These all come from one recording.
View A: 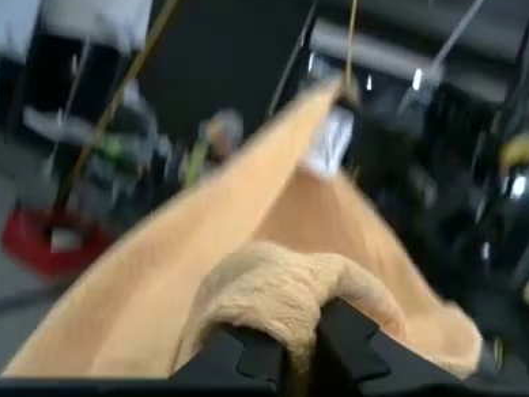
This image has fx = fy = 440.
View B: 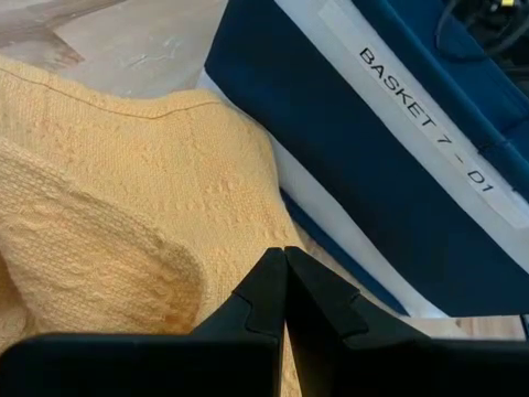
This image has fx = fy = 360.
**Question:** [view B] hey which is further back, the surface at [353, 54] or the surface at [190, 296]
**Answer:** the surface at [353, 54]

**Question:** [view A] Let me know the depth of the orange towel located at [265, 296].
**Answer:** 8 cm

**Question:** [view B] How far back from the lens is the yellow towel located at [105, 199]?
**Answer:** 12 cm

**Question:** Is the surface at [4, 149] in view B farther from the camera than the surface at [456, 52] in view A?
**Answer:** no

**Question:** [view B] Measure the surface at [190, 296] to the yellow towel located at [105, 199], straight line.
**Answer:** 5 cm

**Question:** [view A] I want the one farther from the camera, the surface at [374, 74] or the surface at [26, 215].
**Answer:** the surface at [374, 74]

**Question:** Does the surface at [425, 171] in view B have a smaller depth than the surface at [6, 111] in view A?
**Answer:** yes

